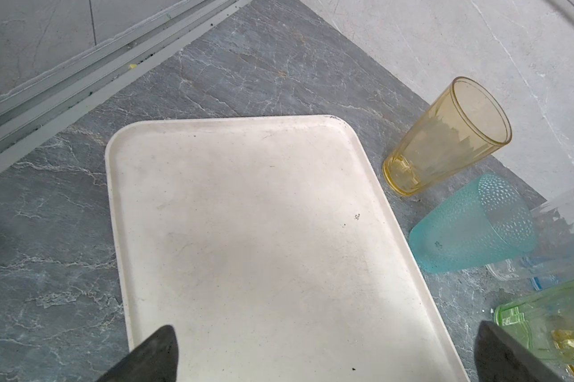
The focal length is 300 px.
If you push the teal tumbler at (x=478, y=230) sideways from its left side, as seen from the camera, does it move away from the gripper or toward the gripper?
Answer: away from the gripper
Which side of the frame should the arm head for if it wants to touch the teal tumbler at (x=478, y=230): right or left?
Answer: right
